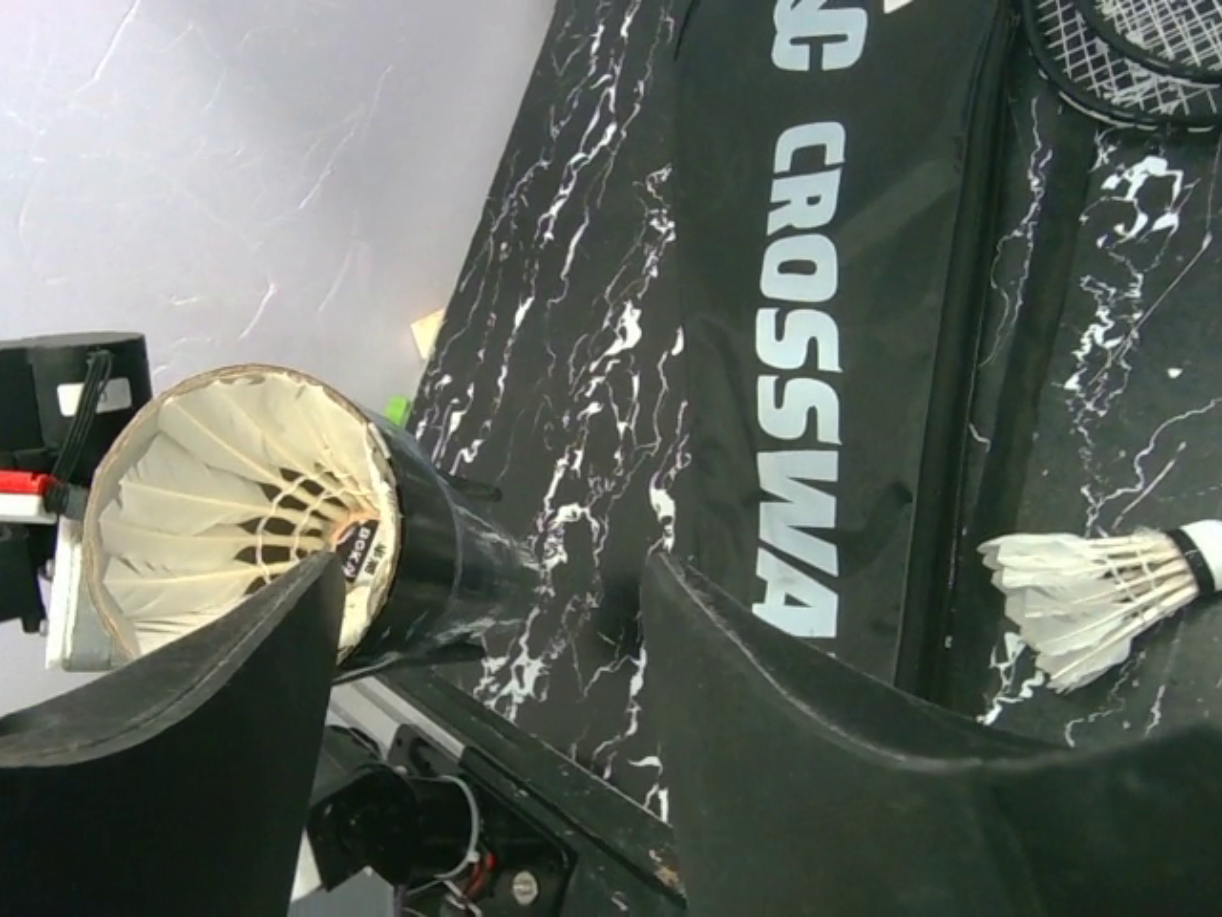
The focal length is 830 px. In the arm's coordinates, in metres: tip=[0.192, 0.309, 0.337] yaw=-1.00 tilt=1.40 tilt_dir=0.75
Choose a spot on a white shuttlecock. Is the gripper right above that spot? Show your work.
White shuttlecock: pixel (1091, 587)
Where the gripper would land: (1049, 745)
Error right in the image ≈ 0.037 m
Error up in the image ≈ 0.056 m
Image right, in the arm's axes = (cos(yaw), sin(yaw)) = (cos(-1.00), sin(-1.00)) = (0.540, -0.841)
Image up, in the arm's axes = (-sin(yaw), cos(yaw)) = (0.841, 0.540)
Move = error right · image right + error up · image up = 0.037 · (0.540, -0.841) + 0.056 · (0.841, 0.540) = (0.067, -0.001) m
Goal = tip + move = (0.192, 0.309) + (0.067, -0.001) = (0.259, 0.308) m
Distance to move = √(0.067² + (-0.001)²) = 0.067 m
Lined up (within 0.02 m)? 0.067 ≥ 0.02, so no
